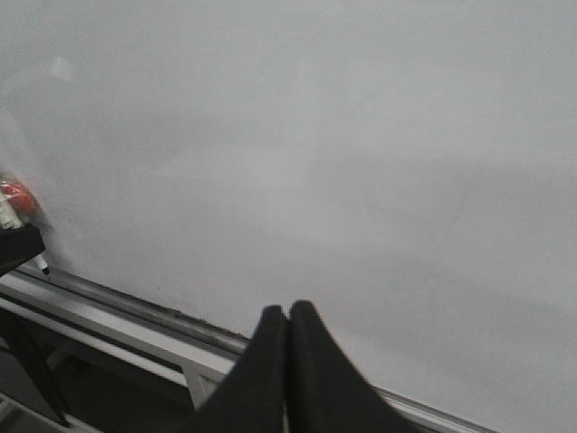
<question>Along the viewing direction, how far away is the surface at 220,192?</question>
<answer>27.9 centimeters</answer>
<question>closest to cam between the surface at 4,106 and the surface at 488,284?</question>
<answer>the surface at 488,284</answer>
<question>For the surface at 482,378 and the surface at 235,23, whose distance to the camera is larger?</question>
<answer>the surface at 482,378</answer>
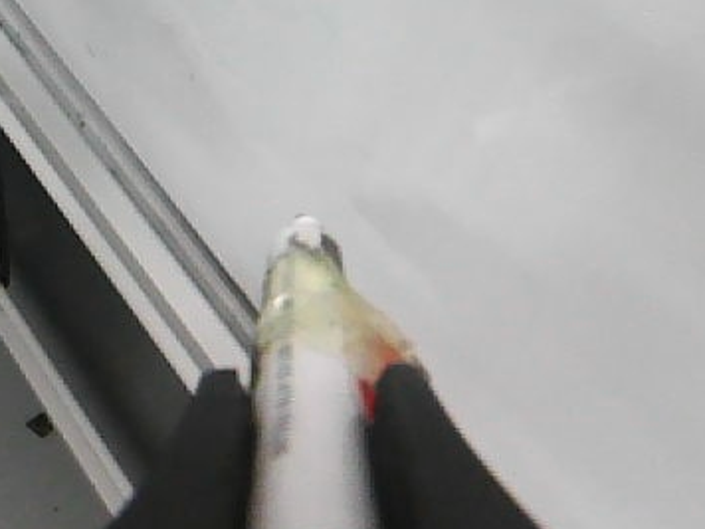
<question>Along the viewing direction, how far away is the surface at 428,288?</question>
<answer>23.5 centimeters</answer>
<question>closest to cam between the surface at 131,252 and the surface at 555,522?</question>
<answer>the surface at 555,522</answer>
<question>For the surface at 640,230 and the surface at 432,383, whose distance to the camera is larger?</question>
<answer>the surface at 432,383</answer>
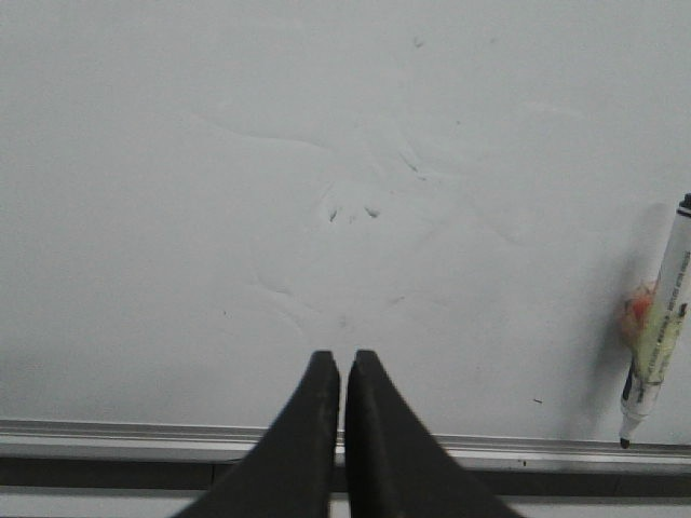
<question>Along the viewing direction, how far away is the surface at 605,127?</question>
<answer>23.4 centimeters</answer>
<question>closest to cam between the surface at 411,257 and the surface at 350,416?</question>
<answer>the surface at 350,416</answer>
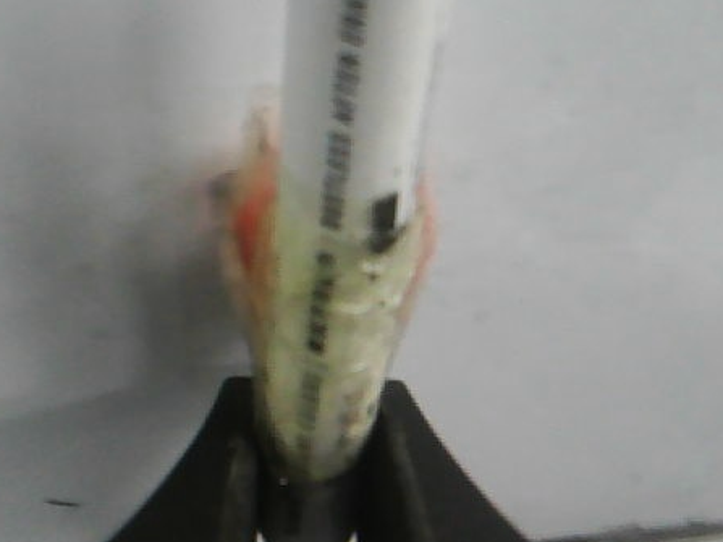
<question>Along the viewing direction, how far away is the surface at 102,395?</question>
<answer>11.9 centimeters</answer>
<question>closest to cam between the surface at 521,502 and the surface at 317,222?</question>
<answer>the surface at 317,222</answer>
